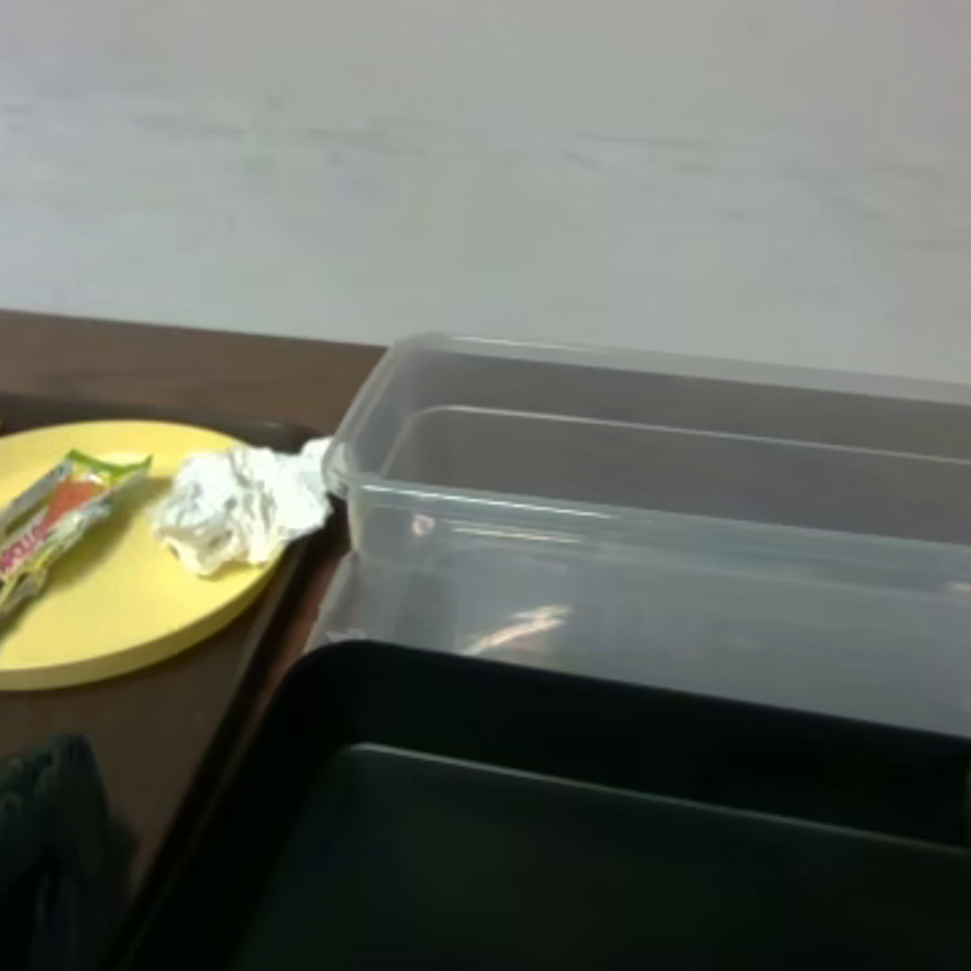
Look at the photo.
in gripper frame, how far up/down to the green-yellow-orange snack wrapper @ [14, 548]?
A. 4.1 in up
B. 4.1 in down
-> B. 4.1 in down
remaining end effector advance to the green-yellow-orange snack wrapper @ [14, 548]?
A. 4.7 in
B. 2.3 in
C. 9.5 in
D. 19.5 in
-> C. 9.5 in
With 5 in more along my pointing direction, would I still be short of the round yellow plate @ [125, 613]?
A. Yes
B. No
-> A. Yes
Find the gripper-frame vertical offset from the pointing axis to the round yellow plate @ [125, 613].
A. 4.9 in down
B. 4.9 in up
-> A. 4.9 in down
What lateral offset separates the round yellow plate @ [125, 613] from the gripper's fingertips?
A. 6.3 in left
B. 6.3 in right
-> A. 6.3 in left
